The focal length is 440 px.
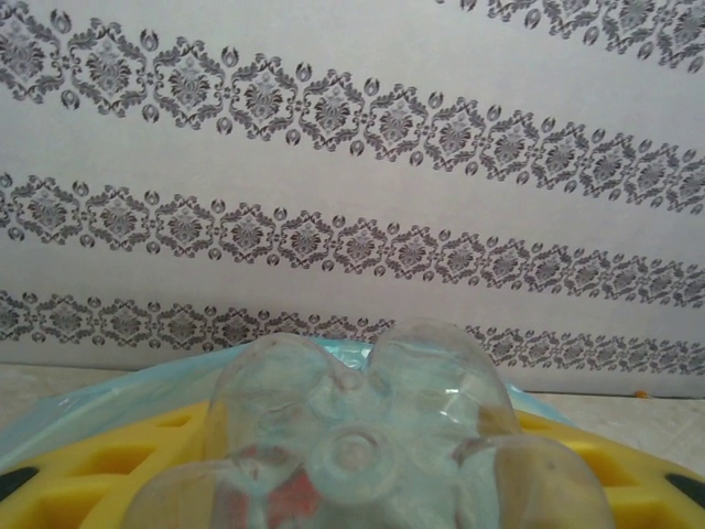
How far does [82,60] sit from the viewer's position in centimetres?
32.7

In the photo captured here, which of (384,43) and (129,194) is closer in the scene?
(384,43)

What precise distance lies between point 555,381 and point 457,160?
0.42m

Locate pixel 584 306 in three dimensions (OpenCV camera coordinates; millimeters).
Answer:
(319, 52, 574)

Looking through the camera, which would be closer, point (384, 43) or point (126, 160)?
point (384, 43)

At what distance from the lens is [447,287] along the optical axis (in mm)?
518

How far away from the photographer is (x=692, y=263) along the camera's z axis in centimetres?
55.5

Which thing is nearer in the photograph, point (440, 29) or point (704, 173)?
point (440, 29)

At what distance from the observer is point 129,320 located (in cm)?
47.7

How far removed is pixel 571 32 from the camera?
1.210 ft

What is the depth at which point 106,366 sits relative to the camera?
20.07 inches

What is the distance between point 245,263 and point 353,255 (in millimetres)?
115

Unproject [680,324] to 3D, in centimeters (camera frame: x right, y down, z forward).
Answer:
(48.8, 8.2, 62.4)

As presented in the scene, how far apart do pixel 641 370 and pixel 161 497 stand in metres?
0.80

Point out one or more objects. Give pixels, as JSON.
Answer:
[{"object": "clear bottle", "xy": [358, 441]}]

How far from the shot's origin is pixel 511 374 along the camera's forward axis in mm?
632

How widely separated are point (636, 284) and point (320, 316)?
0.42m

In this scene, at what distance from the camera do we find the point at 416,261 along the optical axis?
1.607 feet
